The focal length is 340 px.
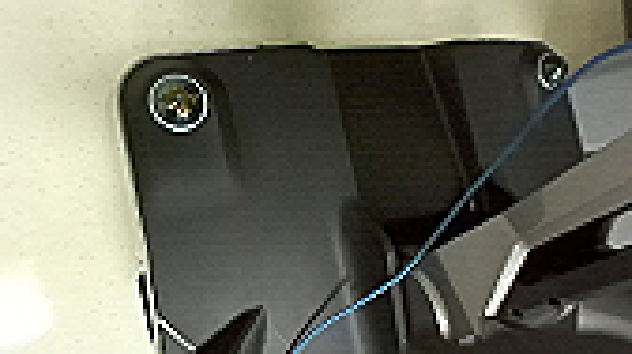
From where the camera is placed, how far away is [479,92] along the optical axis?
474mm

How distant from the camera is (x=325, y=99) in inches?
15.05

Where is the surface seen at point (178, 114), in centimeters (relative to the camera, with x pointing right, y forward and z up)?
(-13.0, 32.4, 5.8)

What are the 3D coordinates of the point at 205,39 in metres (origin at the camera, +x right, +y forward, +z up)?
(-0.202, 0.622, 0.249)

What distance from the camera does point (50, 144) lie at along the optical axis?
532 mm

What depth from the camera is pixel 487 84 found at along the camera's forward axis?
1.578 ft

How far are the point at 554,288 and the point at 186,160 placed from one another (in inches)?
12.74

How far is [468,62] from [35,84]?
0.649 meters

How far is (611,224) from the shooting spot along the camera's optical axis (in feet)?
0.759

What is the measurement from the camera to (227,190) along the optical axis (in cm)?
34.2

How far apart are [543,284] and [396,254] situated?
0.125 m

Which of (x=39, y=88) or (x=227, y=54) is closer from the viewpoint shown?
(x=227, y=54)

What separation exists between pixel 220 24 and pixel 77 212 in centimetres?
40.5

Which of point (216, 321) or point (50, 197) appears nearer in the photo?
point (216, 321)

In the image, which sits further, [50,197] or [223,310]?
[50,197]

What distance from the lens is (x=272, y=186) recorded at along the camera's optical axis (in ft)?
1.164

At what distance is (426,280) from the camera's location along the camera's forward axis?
0.308m
